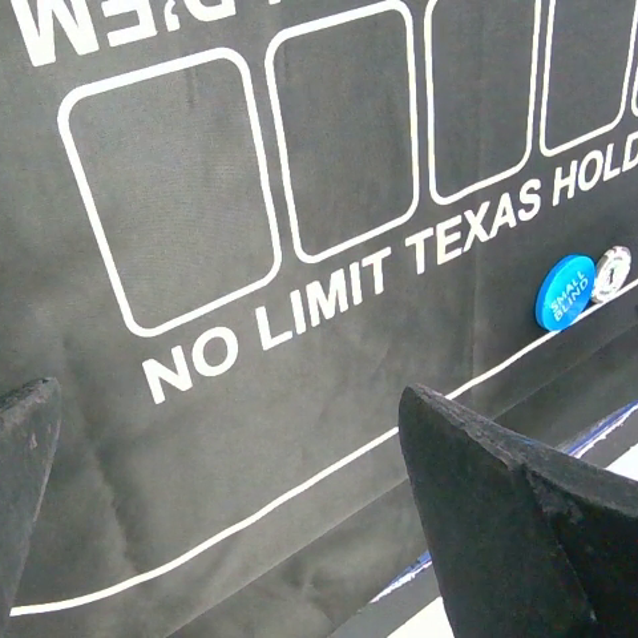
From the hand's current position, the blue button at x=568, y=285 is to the right.
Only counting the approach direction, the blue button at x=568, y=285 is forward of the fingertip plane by 16.3 cm.
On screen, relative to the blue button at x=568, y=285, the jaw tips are lower.
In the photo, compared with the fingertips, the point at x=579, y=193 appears higher.
